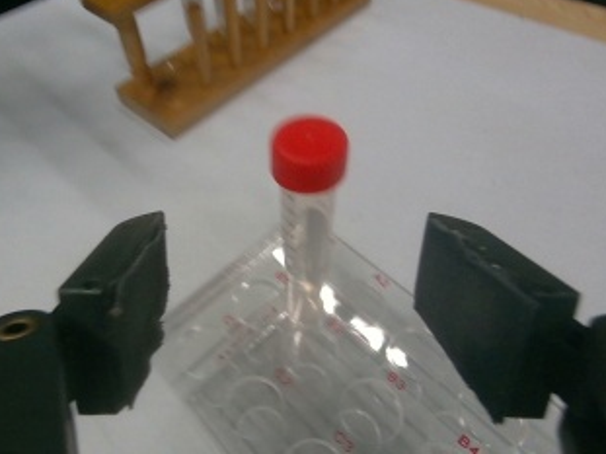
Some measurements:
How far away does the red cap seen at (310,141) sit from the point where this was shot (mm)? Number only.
110
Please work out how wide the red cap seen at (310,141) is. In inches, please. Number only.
0.7
